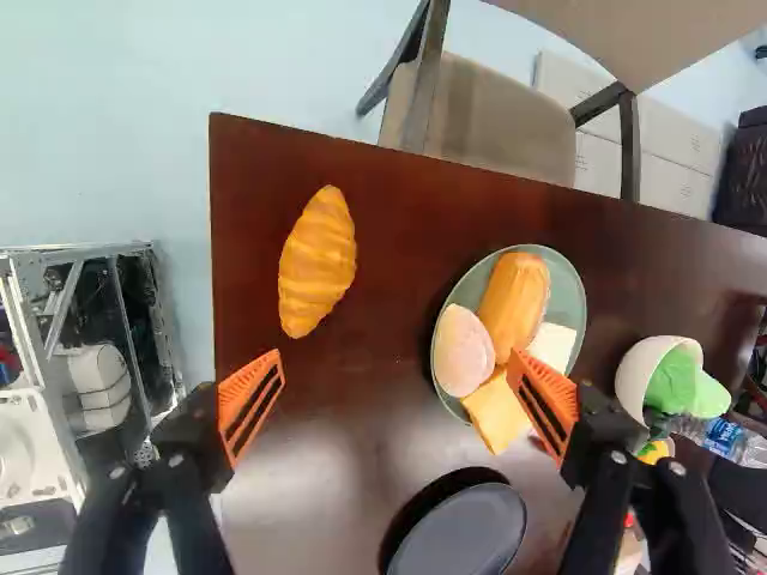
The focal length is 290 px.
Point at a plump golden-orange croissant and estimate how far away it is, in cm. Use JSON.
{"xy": [318, 262], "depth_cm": 24.8}
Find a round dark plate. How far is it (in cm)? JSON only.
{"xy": [461, 537], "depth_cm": 45.4}
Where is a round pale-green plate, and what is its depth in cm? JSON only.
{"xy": [575, 294], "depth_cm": 40.9}
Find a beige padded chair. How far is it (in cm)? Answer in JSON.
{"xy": [491, 114], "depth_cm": 62.6}
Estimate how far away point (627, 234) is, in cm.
44.4
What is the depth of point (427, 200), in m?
0.32
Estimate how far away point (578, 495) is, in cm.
55.6
